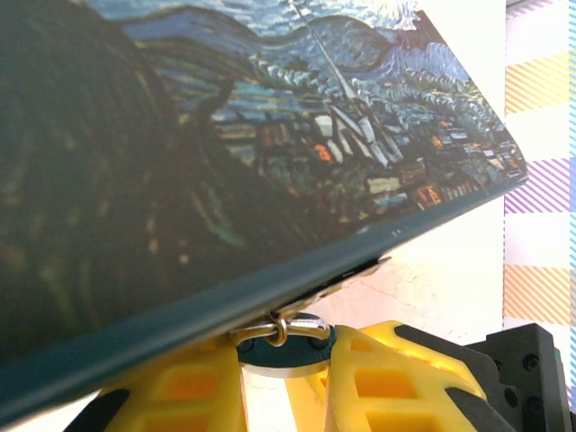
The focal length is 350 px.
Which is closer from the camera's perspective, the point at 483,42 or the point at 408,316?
the point at 408,316

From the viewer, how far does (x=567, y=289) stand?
543 mm

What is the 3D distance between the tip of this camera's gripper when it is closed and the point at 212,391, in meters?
0.03

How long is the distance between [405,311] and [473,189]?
9.64 inches

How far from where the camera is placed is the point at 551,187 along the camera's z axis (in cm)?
57.0

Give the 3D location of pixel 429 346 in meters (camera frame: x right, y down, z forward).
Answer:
(0.052, 0.046, 0.125)

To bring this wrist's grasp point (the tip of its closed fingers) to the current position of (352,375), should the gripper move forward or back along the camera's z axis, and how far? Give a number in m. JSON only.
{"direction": "back", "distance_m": 0.025}

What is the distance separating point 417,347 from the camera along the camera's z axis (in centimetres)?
12.5

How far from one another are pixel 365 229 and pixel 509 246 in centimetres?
65.3

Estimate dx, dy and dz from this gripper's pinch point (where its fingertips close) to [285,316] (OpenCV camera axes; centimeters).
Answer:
(0.0, -1.2, -0.9)

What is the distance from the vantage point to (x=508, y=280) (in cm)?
60.0

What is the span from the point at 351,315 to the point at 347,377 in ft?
0.65

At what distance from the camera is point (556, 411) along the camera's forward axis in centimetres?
12.0

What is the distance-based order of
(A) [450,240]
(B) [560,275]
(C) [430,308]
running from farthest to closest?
(B) [560,275], (A) [450,240], (C) [430,308]

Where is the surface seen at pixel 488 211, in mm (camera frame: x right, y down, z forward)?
(287, -7, 491)

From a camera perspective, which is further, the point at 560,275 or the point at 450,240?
the point at 560,275

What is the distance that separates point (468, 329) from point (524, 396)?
1.139 ft

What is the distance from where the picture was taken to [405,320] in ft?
1.03

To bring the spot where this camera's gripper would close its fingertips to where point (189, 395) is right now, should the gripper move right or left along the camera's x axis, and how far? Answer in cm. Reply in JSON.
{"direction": "left", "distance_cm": 2.0}

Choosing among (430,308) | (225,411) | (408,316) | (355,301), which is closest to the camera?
(225,411)

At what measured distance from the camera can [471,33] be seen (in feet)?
1.50

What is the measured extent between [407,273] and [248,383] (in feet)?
0.62

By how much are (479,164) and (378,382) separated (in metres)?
0.07

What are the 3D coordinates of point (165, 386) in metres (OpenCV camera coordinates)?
(-0.023, 0.033, 0.068)

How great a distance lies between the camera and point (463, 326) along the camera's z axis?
1.365 feet

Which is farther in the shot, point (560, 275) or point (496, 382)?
point (560, 275)

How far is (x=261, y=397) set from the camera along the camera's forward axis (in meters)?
0.20
